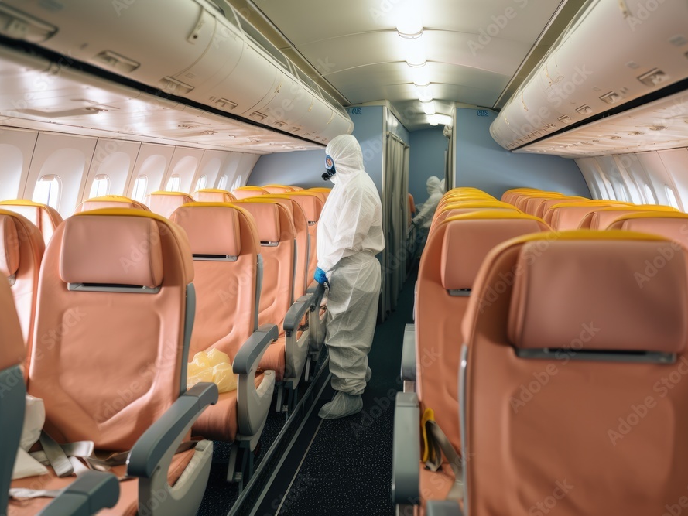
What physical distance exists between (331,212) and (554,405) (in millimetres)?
2721

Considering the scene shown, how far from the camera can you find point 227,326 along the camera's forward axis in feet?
9.84

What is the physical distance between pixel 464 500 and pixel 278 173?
8.87m

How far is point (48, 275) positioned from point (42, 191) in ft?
13.0

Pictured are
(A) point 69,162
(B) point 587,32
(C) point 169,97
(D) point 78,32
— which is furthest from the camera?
(A) point 69,162

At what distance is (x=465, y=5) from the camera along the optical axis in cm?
396

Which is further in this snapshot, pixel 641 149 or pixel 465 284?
pixel 641 149

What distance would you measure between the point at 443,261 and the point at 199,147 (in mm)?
5957

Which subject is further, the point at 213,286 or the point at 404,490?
the point at 213,286

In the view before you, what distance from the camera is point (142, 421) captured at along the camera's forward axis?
200 centimetres

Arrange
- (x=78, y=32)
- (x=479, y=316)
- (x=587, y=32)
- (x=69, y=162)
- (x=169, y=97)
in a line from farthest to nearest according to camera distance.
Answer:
1. (x=69, y=162)
2. (x=169, y=97)
3. (x=587, y=32)
4. (x=78, y=32)
5. (x=479, y=316)

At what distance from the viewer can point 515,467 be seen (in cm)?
144

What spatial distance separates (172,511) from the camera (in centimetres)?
173

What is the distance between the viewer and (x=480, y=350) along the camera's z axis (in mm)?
1405

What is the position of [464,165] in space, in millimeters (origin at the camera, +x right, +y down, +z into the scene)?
(2331, -1782, 9152)

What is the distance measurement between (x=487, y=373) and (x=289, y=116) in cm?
432

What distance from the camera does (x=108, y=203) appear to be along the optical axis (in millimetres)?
4222

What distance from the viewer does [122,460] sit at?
1.98 meters

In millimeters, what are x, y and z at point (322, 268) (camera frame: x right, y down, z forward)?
(-181, 83, 3895)

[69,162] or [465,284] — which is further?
[69,162]

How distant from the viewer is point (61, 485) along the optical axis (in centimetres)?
185

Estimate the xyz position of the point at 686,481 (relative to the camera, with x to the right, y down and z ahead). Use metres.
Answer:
(0.97, 0.64, 1.36)

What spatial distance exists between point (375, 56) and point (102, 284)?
15.2 feet
